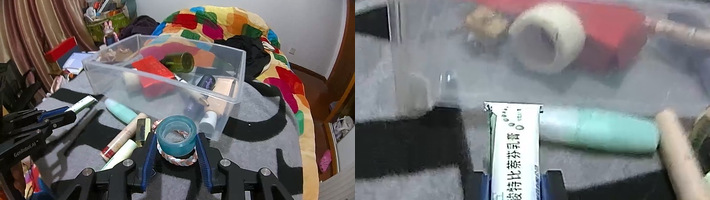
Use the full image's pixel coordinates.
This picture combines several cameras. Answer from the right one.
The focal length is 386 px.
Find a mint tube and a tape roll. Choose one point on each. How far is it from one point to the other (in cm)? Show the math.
Mint tube: pixel (596, 131), depth ≈ 18.3 cm
Tape roll: pixel (549, 37), depth ≈ 17.6 cm
Difference in the image plane ≈ 5.0 cm
Depth difference = 18.3 - 17.6 = 0.7 cm
Distance = √(difference in the image plane² + depth difference²) = √(5.0² + 0.7²) = 5.0 cm
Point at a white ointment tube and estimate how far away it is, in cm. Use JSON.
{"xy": [514, 178], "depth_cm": 11.7}
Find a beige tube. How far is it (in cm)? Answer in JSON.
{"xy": [690, 184], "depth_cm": 16.3}
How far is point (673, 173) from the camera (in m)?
0.173
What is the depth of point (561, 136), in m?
0.184
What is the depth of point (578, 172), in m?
0.178
